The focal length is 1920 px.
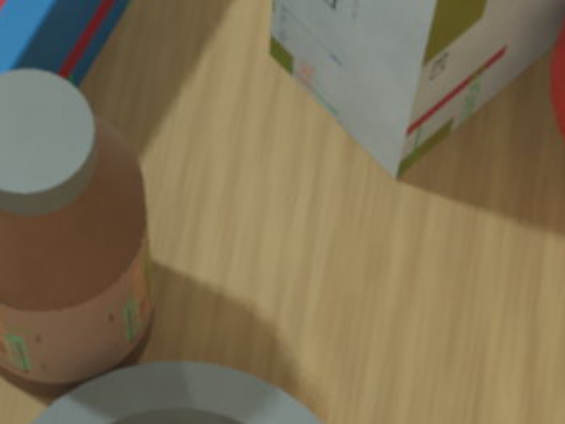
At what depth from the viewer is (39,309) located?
463 mm

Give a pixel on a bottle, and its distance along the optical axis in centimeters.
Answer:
[46, 234], 44.2 centimeters

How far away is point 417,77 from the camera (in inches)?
19.63

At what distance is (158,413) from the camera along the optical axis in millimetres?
510

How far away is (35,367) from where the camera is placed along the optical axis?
507mm

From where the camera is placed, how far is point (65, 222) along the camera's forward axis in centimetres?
44.2

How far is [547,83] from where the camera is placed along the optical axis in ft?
1.88

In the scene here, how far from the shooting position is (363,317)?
0.54 m

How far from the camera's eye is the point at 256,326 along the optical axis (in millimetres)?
542
